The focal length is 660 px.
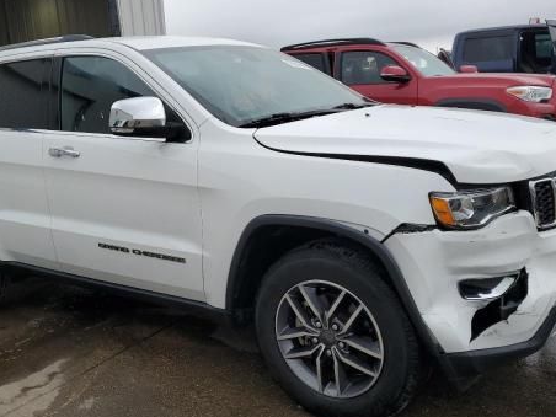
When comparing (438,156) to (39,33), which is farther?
(39,33)

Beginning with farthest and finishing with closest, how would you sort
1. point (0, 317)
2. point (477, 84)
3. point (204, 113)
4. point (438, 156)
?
point (477, 84)
point (0, 317)
point (204, 113)
point (438, 156)

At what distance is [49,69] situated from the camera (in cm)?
400

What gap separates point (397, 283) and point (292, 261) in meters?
0.53

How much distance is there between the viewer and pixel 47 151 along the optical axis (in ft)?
12.7

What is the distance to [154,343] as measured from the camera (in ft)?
13.3

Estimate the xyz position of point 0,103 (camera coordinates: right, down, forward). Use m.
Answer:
(-1.80, -0.68, 4.25)

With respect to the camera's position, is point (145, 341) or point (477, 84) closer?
point (145, 341)

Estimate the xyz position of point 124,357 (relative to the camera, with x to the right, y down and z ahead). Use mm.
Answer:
(-909, 883, 3872)

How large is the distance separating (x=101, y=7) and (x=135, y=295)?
444 inches

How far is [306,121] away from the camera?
333cm

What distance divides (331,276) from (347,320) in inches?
8.6

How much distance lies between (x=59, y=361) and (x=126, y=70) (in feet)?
5.70

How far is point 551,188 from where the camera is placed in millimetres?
2819

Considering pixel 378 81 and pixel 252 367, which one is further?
pixel 378 81

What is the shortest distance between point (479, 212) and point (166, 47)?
2070 millimetres

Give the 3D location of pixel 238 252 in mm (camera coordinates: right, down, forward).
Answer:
(-188, 208, 3095)

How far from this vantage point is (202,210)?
127 inches

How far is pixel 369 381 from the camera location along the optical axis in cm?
290

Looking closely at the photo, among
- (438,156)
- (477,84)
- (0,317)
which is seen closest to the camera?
(438,156)

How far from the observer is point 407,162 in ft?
8.80

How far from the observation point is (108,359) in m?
3.84

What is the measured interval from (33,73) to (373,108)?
6.89ft
